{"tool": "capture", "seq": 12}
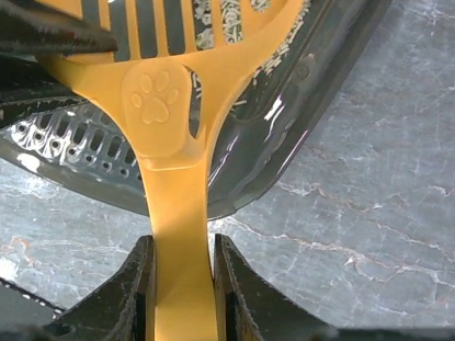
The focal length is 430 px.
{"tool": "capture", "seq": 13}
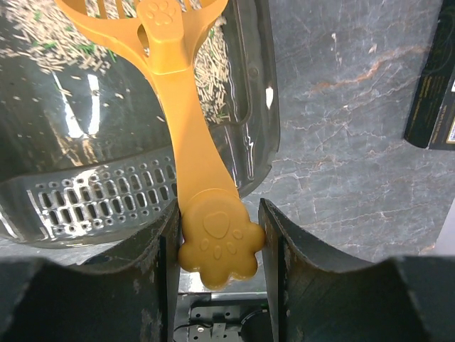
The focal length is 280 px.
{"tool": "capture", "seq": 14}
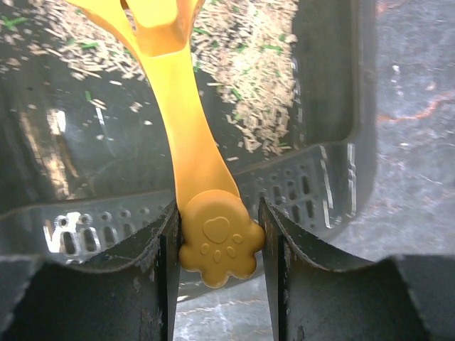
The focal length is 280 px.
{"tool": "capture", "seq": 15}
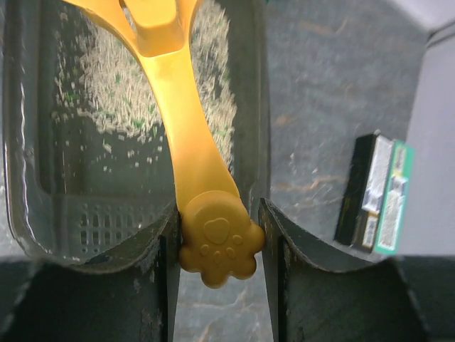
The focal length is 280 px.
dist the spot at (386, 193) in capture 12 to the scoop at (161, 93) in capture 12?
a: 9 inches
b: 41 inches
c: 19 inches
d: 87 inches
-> a
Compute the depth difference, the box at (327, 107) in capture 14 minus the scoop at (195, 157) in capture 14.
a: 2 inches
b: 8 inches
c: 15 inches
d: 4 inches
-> d
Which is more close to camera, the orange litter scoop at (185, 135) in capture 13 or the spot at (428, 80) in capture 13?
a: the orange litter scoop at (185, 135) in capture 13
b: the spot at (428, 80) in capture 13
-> a
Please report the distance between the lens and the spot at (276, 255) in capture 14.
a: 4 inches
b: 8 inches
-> a
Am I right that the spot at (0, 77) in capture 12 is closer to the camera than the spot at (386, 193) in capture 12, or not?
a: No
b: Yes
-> b
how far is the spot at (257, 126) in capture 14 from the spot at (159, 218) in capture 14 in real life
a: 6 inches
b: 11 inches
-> a
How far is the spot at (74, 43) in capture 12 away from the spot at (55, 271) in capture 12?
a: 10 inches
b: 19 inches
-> a
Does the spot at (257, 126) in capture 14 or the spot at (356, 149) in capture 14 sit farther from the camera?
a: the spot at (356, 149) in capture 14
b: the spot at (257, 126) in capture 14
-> b
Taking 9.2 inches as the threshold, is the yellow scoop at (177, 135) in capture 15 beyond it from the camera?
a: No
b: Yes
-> a
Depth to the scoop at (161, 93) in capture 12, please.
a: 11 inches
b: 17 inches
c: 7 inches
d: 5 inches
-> d
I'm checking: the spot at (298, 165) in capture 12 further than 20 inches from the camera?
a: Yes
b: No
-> b
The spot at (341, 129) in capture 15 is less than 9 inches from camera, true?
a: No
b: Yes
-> a
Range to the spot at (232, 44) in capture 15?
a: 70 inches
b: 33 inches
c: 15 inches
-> c
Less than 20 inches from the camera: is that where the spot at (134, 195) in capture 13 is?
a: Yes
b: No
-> a
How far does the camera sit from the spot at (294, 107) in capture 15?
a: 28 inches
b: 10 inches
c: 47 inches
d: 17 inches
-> d
